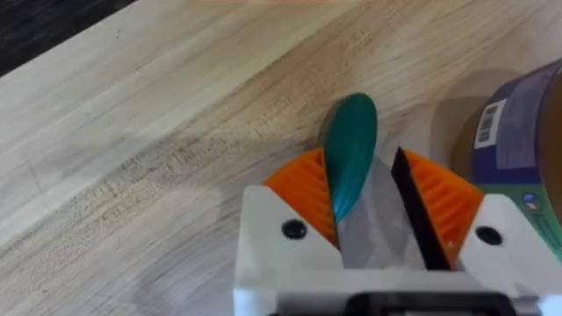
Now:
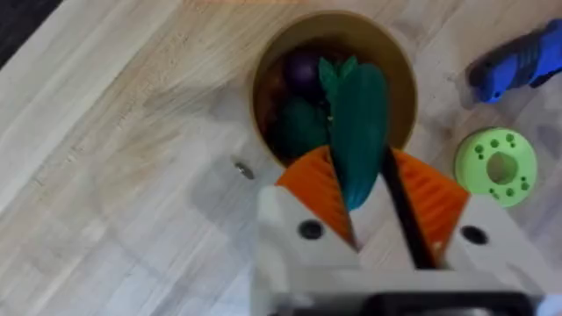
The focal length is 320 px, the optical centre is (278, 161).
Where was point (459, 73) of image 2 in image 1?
out of view
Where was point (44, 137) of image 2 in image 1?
[143, 122]
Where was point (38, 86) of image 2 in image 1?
[156, 48]
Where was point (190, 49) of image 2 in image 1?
[371, 53]
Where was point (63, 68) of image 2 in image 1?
[199, 33]
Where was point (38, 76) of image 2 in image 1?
[160, 36]
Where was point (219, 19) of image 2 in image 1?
[411, 27]
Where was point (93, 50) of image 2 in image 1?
[246, 22]
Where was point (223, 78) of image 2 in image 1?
[407, 100]
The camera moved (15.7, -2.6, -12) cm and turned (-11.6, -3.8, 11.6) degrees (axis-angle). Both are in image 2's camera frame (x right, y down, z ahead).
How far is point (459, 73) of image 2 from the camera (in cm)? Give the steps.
Same point in image 1: out of view, so can't triangulate
Depth by eye ≈ 36.9 cm
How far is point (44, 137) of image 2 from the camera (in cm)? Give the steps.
Same point in image 1: (143, 122)
Lens distortion: small
With the camera's turn undone = (143, 122) rotated by (11.6, 3.8, -11.6) degrees = (151, 83)
Disparity in x = 151 - 44 = 107 px
Pixels from centre = 151 - 278 = -127 px
Depth = (focal length × move right - pixels from centre × move ahead) / disparity = (320 × 15.7 - (-127) × (-12)) / 107 = (5024 - 1524) / 107 = 3500 / 107 = 32.7 cm
